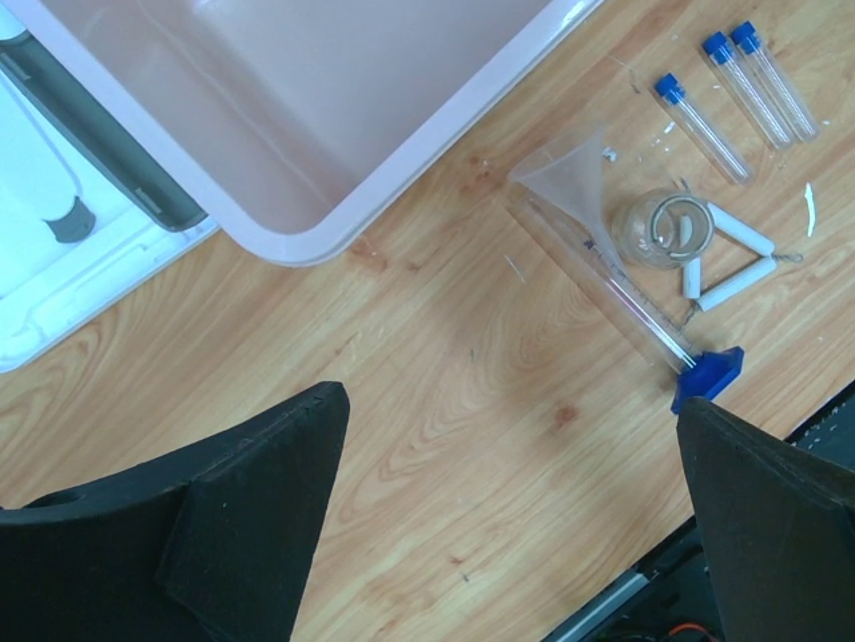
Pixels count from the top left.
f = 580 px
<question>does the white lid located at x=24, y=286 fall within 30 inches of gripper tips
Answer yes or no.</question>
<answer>yes</answer>
